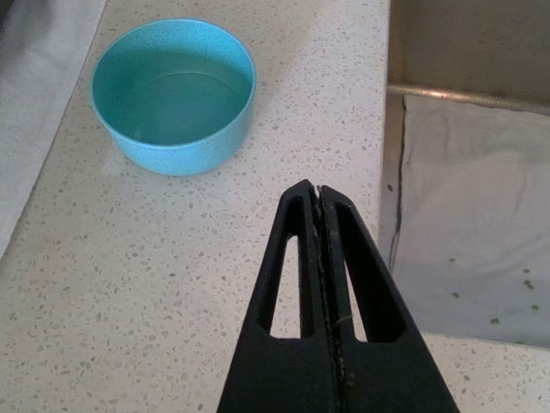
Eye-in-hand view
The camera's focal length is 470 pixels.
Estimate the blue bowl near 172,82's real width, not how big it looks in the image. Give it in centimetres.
It's about 11.0cm across.
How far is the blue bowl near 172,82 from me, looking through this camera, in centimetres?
Looks like 35.1cm.
